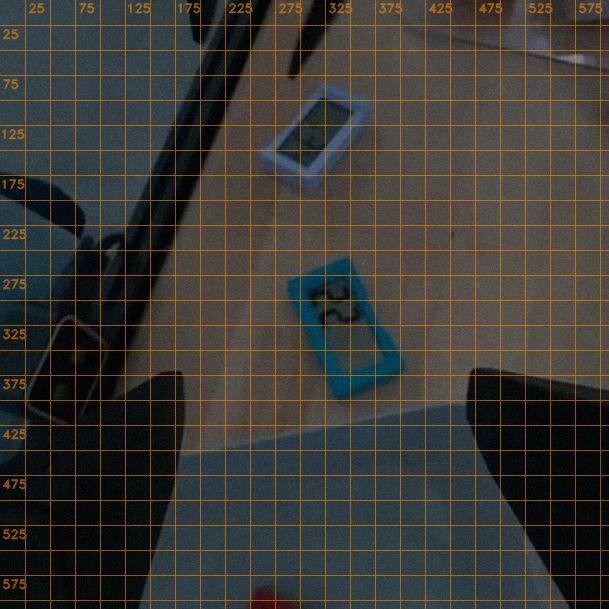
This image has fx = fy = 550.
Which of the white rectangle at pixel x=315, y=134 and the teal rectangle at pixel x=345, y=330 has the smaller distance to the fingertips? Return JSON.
{"value": "teal rectangle"}
